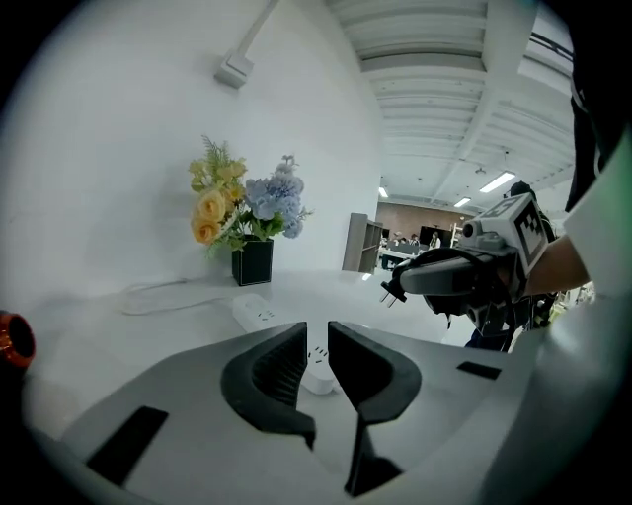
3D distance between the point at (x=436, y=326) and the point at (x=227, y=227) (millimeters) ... 478
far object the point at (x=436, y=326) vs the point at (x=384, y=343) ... point at (x=436, y=326)
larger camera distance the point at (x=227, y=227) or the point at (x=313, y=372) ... point at (x=227, y=227)
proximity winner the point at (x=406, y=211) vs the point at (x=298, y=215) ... point at (x=298, y=215)
